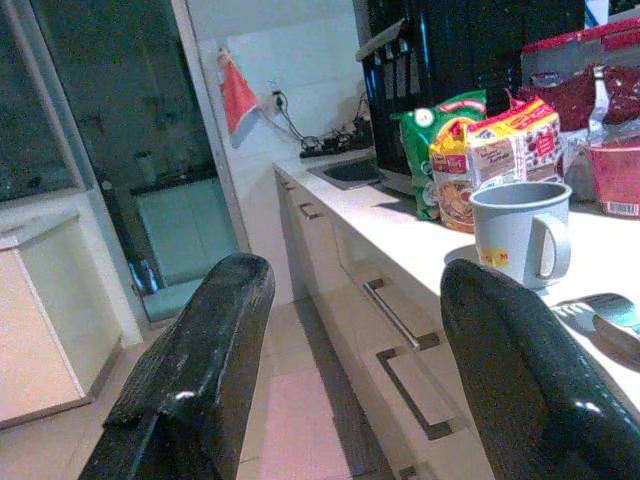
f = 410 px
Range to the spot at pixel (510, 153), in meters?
Approximately 0.480 meters
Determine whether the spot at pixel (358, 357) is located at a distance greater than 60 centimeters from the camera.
Yes
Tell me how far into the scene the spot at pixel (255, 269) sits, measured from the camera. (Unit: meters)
Approximately 0.089 meters
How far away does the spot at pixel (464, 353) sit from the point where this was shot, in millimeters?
Approximately 90 millimeters
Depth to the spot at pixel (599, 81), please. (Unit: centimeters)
Approximately 49.2 centimeters
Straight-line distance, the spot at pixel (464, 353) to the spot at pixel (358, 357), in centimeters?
Approximately 92.8 centimeters
